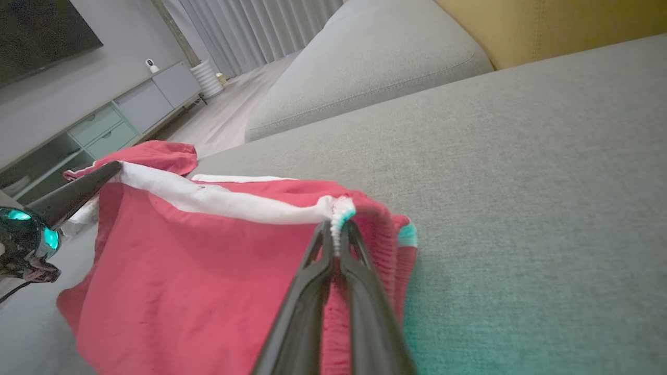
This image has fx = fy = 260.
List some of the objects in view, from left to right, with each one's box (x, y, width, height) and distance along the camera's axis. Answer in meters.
- TV cabinet: [0, 61, 201, 144], 2.098 m
- gray curtain: [180, 0, 162, 77], 3.383 m
- white ribbed vase: [190, 60, 34, 38], 3.004 m
- gray sofa: [193, 34, 474, 340], 0.145 m
- gray sofa: [245, 0, 247, 142], 0.572 m

